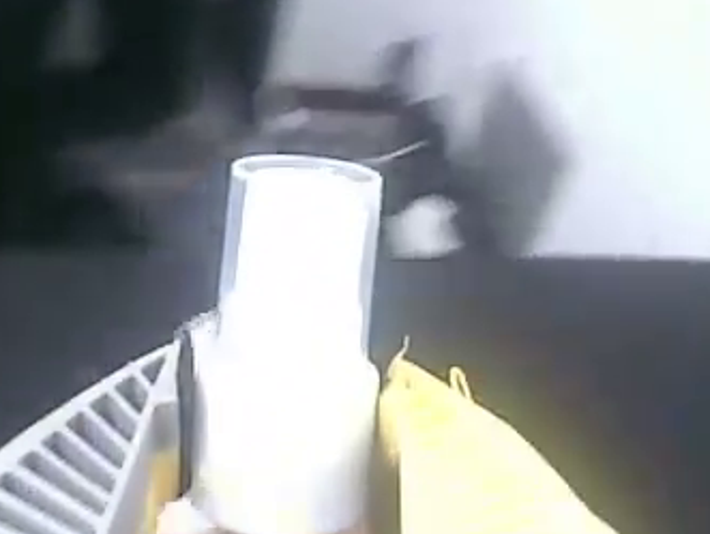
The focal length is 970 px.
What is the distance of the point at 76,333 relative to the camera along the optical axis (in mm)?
508

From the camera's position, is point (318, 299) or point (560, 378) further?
point (560, 378)

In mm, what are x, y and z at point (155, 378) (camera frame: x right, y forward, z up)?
(-25, 123, -14)

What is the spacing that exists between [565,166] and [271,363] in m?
1.278

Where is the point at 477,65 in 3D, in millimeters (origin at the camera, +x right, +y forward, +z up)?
(200, 1590, 329)

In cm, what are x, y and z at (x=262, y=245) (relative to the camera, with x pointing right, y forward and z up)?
(-1.2, 12.2, 0.3)

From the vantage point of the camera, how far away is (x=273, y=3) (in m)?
1.713

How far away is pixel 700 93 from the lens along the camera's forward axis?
107.6 cm

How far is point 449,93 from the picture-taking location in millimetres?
1692

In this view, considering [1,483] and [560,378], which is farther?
[560,378]

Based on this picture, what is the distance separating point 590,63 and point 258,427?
1.238m

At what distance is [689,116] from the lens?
109.5cm

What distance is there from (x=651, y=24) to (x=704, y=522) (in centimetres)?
79.1

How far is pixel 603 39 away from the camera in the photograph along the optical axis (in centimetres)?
125.4

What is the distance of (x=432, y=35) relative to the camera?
1.745 m

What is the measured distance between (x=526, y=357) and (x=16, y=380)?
0.274 m

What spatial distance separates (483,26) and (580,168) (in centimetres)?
36.7

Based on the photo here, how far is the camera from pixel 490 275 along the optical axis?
605mm

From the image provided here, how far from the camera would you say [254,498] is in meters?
0.126

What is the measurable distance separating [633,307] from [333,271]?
514 mm
